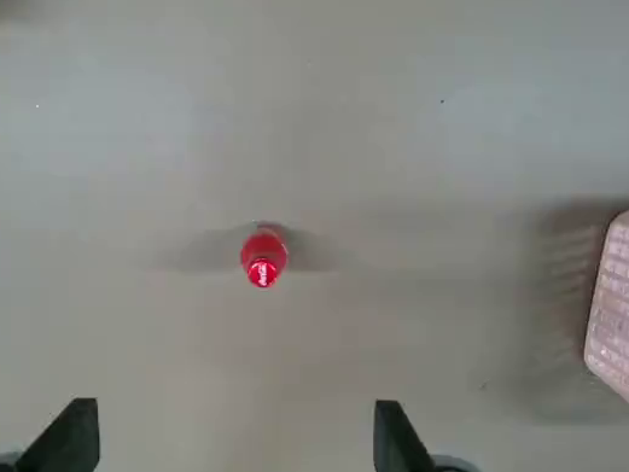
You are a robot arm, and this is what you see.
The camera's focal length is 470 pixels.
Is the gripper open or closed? Open, jaws apart
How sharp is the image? The image is a little soft and grainy, but the main objects are still clear.
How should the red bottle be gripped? Close the jaws gently around its sides so it doesn't tip over or get squeezed.
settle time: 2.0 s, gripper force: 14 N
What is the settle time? 2.0 s
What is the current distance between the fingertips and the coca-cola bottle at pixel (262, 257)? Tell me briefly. Around 31.5 centimetres, I'd say.
